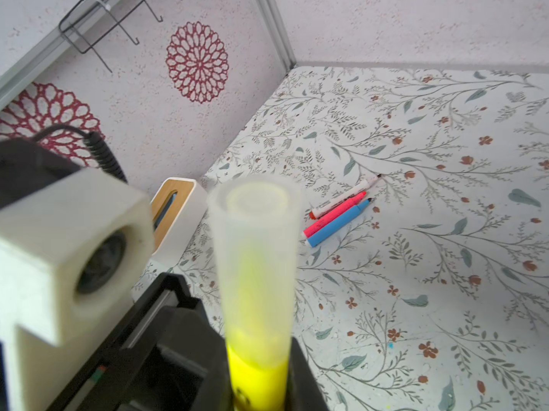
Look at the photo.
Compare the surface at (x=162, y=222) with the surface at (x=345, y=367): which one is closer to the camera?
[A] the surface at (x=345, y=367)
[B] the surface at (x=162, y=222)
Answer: A
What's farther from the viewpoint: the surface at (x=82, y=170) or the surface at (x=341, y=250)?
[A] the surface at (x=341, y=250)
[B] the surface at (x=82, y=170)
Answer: A
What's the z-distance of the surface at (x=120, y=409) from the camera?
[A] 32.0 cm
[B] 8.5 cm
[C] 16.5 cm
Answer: B
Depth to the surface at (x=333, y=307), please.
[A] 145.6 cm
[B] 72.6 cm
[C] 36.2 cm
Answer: C
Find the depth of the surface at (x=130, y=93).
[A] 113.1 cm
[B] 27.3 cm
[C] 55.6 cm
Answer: C
